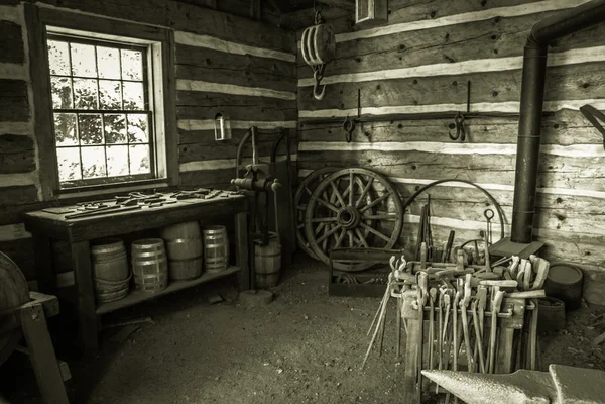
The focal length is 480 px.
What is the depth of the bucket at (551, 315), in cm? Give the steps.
Edges: (551, 297), (551, 333)
Actual size ≈ 32.8 cm
Apparent size = 333 - 297 = 36 px
Distance from the camera = focal length × actual size / apparent size = 480 × 32.8 / 36 = 437.3 cm
